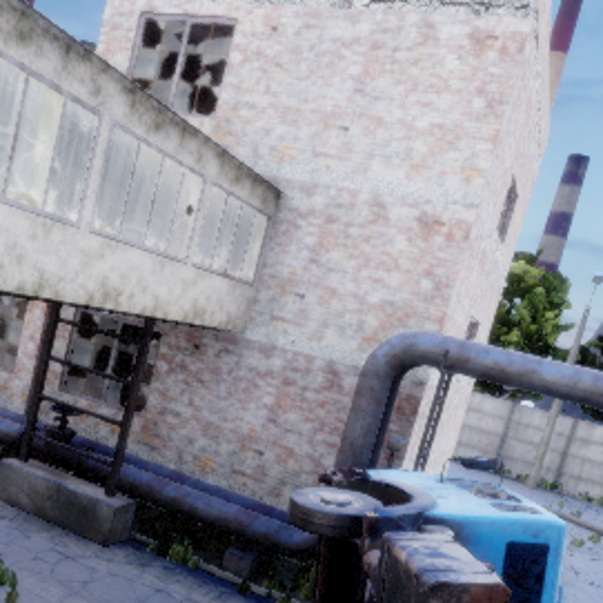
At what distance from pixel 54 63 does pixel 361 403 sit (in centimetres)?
729

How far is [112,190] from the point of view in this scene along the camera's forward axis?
16.0 m

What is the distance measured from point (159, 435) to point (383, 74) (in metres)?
9.02

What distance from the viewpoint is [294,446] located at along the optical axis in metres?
15.1

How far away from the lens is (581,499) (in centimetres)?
3578

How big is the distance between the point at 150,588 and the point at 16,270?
240 inches

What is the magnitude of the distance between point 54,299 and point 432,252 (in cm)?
801

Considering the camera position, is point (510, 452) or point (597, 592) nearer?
point (597, 592)

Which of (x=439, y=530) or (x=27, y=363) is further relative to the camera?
(x=27, y=363)

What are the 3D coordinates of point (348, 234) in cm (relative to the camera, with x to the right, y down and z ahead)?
(85, -129, 1531)

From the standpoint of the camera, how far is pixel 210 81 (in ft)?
74.1

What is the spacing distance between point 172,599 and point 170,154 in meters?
7.24

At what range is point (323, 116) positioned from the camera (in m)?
15.8

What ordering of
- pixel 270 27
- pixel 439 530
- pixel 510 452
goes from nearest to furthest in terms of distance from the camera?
pixel 439 530 < pixel 270 27 < pixel 510 452

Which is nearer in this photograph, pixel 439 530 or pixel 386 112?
pixel 439 530

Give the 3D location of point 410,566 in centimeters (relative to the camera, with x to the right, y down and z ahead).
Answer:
(106, 264, 699)

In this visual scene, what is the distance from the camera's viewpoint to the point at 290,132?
628 inches

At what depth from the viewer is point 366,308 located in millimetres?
15021

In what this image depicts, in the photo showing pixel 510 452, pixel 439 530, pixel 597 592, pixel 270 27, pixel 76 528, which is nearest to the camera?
pixel 439 530

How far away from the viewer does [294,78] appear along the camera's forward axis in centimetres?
1606

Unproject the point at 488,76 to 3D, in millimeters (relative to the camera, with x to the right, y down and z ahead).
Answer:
(3372, -4110, 14854)

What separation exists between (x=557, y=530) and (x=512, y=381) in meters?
2.89

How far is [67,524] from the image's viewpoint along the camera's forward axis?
1292cm
